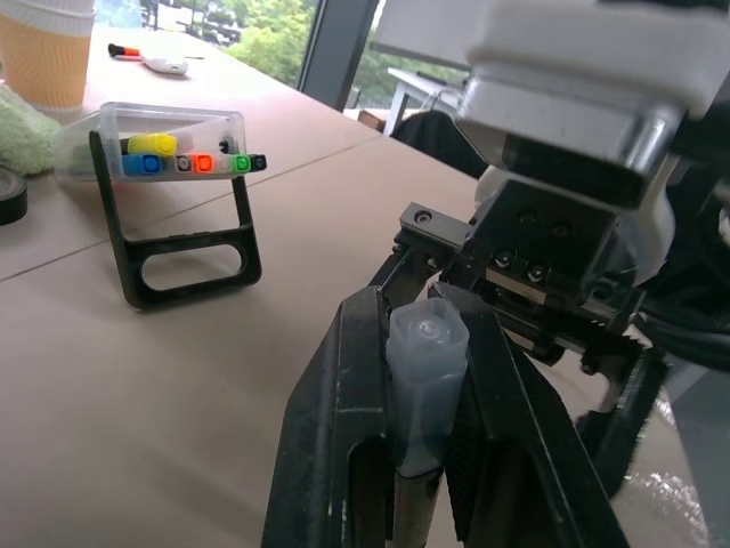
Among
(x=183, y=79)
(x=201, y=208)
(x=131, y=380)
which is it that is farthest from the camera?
(x=183, y=79)

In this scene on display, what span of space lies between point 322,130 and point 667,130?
53.3 cm

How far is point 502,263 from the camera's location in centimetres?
13.0

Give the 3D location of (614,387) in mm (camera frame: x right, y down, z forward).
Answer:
(69, 31, 123)

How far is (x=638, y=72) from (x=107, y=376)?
0.217 m

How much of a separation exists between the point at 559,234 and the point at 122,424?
0.179m

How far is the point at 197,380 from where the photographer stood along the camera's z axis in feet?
0.699

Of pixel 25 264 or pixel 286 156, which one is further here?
pixel 286 156

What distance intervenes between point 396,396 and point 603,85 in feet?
0.208

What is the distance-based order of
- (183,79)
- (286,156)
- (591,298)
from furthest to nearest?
(183,79) > (286,156) > (591,298)

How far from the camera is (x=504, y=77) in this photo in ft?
0.267

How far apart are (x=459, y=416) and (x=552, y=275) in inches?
2.84

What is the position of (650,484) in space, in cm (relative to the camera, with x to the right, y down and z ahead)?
(16.6, 12.2, 25.8)

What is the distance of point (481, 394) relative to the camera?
0.064 meters

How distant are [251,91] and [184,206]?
350 mm

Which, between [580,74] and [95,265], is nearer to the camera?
[580,74]

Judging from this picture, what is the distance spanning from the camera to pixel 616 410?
0.115 m

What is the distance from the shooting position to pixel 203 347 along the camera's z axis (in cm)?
23.2

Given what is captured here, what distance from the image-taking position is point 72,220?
0.278m

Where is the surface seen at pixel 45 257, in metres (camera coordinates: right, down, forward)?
(-0.177, -0.010, 0.247)

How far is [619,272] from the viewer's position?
133mm

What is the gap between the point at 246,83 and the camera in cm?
63.2

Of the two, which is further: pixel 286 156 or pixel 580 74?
pixel 286 156
